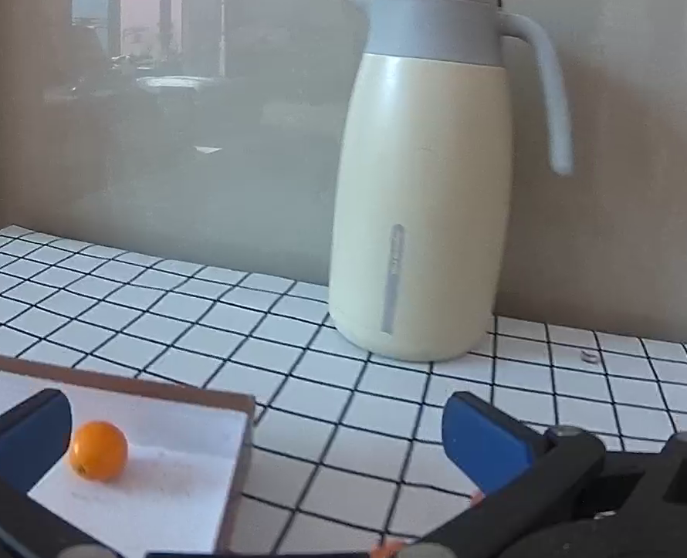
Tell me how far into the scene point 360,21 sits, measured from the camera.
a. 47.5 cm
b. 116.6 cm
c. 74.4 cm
a.
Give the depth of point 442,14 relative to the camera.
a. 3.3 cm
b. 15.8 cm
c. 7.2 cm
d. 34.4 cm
d.
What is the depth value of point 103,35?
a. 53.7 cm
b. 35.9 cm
a.
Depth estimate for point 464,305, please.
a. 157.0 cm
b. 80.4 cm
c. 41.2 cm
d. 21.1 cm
c.
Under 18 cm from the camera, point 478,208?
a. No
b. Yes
a.
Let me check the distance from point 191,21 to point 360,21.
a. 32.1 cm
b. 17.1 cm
b.
